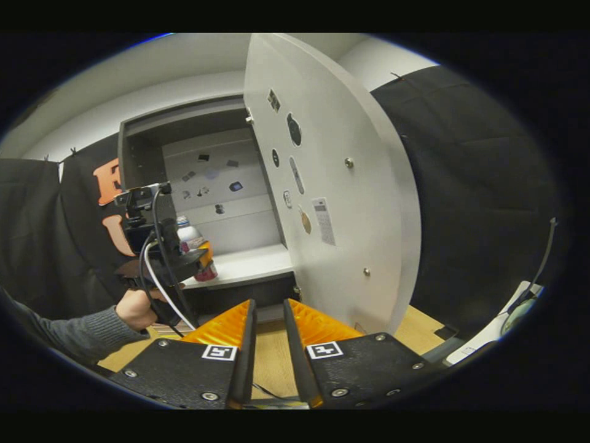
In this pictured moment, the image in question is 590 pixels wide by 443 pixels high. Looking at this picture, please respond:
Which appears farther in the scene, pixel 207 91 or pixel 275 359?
pixel 207 91

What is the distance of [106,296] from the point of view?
69.0 cm

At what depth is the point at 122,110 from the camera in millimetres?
735

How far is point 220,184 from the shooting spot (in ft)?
2.755

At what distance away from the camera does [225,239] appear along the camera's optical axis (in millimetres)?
878

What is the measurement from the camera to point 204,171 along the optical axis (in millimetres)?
804

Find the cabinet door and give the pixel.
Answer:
[337,185]

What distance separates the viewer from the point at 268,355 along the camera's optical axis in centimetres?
49.8

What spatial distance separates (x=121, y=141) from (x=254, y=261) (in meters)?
0.626

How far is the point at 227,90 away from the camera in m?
1.071

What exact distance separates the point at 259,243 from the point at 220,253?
0.640 ft

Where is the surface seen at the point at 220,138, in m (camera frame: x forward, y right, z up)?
(0.798, -0.335, 0.447)

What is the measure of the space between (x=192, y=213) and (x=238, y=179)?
28.1 cm

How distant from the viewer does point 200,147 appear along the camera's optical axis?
0.773 m

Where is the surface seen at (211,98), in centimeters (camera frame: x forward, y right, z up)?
(46.0, -23.9, 44.3)

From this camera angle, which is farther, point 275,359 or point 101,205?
point 101,205

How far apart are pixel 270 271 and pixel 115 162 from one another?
1.051 metres

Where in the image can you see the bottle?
[189,237]

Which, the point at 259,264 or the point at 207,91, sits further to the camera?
the point at 207,91

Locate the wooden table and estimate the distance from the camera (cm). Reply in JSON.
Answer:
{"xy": [268, 354], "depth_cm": 50.6}
